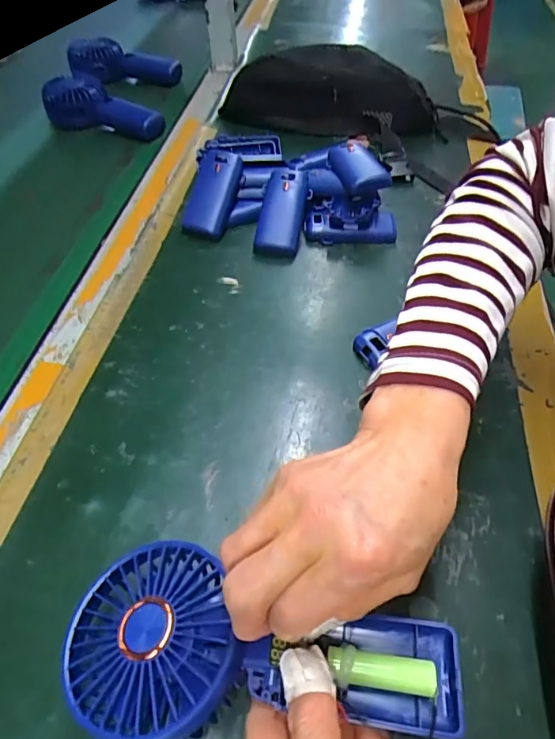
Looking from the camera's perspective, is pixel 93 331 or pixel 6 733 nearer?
pixel 6 733

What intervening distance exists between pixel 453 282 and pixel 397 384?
6.8cm

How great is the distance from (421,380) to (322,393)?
0.143 meters

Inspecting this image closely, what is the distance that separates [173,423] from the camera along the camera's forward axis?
1.180ft

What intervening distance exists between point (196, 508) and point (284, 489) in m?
0.128

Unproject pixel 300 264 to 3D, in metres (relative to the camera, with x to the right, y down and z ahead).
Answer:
(0.022, -0.105, 0.480)

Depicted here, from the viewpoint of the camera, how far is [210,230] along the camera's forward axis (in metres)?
0.507

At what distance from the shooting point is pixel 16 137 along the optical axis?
761mm

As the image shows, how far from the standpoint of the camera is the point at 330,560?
0.609 ft

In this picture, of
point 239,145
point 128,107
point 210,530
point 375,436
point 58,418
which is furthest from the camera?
point 128,107

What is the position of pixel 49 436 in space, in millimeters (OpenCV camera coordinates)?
(-164, 48, 346)

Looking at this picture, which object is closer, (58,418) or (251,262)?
(58,418)

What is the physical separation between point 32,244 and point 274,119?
0.388m

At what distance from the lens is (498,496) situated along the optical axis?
1.042ft

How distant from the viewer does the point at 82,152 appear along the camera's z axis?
0.671 meters

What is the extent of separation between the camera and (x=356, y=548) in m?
0.182

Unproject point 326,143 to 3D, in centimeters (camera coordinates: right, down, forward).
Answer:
(7.1, -32.5, 69.1)

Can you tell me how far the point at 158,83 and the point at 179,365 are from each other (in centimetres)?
66.2

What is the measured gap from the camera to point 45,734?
0.788 feet

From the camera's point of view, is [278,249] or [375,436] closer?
[375,436]

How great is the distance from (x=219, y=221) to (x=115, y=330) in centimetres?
17.4

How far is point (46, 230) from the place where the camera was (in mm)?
661

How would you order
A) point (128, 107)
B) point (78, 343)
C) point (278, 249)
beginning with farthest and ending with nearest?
point (128, 107) > point (278, 249) > point (78, 343)
